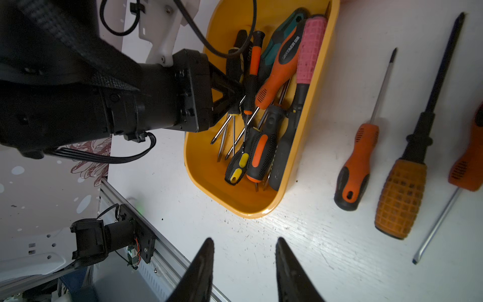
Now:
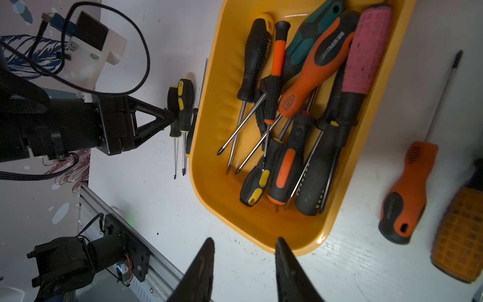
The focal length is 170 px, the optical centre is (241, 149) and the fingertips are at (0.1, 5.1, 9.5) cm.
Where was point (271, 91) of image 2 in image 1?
[250, 88]
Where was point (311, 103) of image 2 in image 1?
[282, 97]
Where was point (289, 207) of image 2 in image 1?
[267, 187]
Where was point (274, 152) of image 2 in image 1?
[252, 138]
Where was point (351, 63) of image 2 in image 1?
[299, 60]
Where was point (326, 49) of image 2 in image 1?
[286, 50]
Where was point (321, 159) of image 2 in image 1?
[285, 141]
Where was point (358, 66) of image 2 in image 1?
[303, 62]
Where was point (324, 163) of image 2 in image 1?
[287, 144]
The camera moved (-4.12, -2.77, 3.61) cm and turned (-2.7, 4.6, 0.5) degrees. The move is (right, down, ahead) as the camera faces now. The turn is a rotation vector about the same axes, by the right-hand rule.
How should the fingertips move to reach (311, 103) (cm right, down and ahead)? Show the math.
Match in image 1: (282, 97)
Lens distortion: small
Corrected for the turn = (282, 97) rotated by (2.7, -4.6, -0.5) degrees = (268, 89)
Disparity in x = 268 - 311 = -43 px
Pixels from centre = 268 - 241 = 27 px
Depth = (focal length × move right - pixels from centre × move ahead) / disparity = (170 × (-4.12) - 27 × 3.61) / (-43) = (-700.4 - 97.47) / (-43) = -797.87 / (-43) = 18.6 cm
Right of the camera ≈ 7.7 cm
Down from the camera ≈ -4.7 cm
Offset = (right, down, depth) - fingertips = (7.7, -4.7, 18.6) - (0.1, 5.1, 9.5) = (7.6, -9.8, 9.1) cm
Between the fingers? no
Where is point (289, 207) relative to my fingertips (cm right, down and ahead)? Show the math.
Match in image 1: (267, 187)
Lens distortion: small
Corrected for the turn = (267, 187) rotated by (2.7, -4.6, -0.5) degrees = (253, 178)
Disparity in x = 253 - 289 = -36 px
Pixels from centre = 253 - 241 = 12 px
Depth = (focal length × move right - pixels from centre × move ahead) / disparity = (170 × (-4.12) - 12 × 3.61) / (-36) = (-700.4 - 43.32) / (-36) = -743.72 / (-36) = 20.7 cm
Right of the camera ≈ 5.8 cm
Down from the camera ≈ 6.6 cm
Offset = (right, down, depth) - fingertips = (5.8, 6.6, 20.7) - (0.1, 5.1, 9.5) = (5.7, 1.5, 11.2) cm
Between the fingers? no
